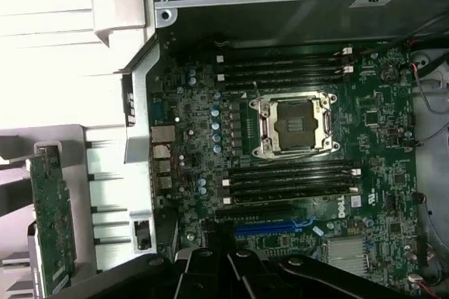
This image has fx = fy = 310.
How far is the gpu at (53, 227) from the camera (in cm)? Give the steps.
Actual size: about 14.1 cm
Opposite edges: (45, 149), (60, 281)
Apparent size = sqrt((60 - 45)^2 + (281 - 149)^2) = 133 px
Depth = focal length * actual size / apparent size = 310 * 14.1 / 133 = 32.9 cm
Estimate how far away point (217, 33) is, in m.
0.299
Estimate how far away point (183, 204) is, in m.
0.355
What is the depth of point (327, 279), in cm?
9.2
